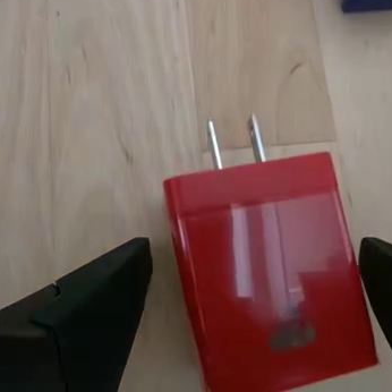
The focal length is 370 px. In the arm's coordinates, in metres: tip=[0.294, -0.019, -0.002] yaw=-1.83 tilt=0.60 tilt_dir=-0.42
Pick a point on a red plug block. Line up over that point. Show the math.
Red plug block: at (267, 267)
Going straight down, the gripper lands at: (254, 250)
Gap right in the image ≈ -0.002 m
Gap up in the image ≈ -0.005 m
Image right, in the arm's axes = (cos(yaw), sin(yaw)) = (cos(-1.83), sin(-1.83)) = (-0.256, -0.967)
Image up, in the arm's axes = (-sin(yaw), cos(yaw)) = (0.967, -0.256)
Move = gap right × image right + gap up × image up = -0.002 × (-0.256, -0.967) + (-0.005) × (0.967, -0.256) = (-0.004, 0.003) m
New position = tip + move = (0.294, -0.019) + (-0.004, 0.003) = (0.290, -0.016) m
Length of the move = √((-0.004)² + 0.003²) = 0.005 m
Lined up before the move (within 0.02 m)? 0.005 < 0.02, so yes
